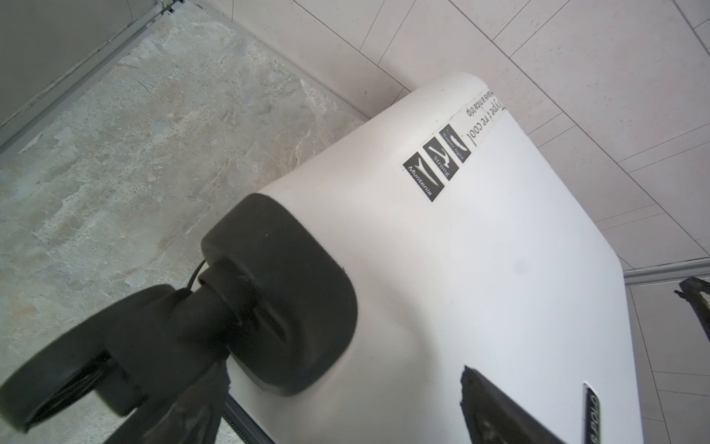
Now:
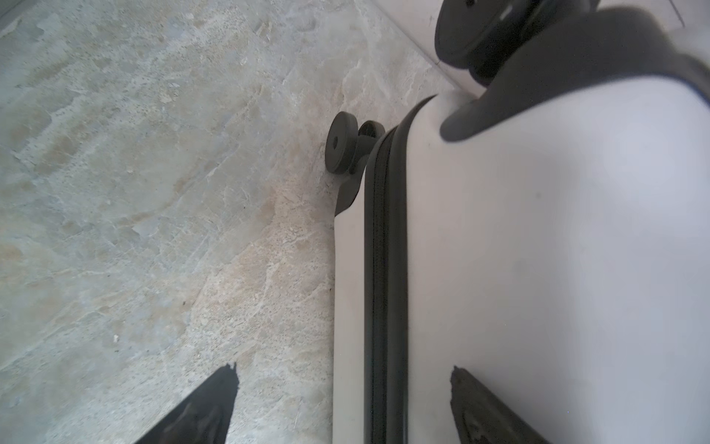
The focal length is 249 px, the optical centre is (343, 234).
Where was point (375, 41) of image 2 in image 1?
[321, 114]
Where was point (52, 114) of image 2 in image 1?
[63, 200]
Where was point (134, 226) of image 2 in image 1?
[126, 280]
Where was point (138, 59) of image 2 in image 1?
[130, 152]
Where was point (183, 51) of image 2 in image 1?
[165, 141]
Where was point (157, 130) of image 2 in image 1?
[145, 202]
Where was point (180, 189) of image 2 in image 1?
[163, 246]
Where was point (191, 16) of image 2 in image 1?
[171, 114]
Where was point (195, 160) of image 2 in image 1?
[174, 222]
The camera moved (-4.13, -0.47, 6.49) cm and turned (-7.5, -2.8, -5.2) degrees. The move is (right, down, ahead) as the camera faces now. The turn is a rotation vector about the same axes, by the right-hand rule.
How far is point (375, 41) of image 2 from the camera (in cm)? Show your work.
In image 1: (321, 114)
Lens distortion: small, but non-square pixels can throw off triangulation
Depth by eye ≈ 34.4 cm
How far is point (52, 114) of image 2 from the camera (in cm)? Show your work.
In image 1: (63, 200)
Lens distortion: small
Without the rotation = (63, 200) rotated by (7.5, 2.8, 5.2) degrees = (86, 144)
Parallax in x = 86 − 52 = 34 px
Pixels from centre = 86 − 343 = -257 px
Depth = (focal length × move right − pixels from centre × move ahead) ÷ parallax = (249 × (-4.13) − (-257) × 6.49) ÷ 34 = (-1028.37 − (-1667.93)) ÷ 34 = 639.56 ÷ 34 = 18.8 cm
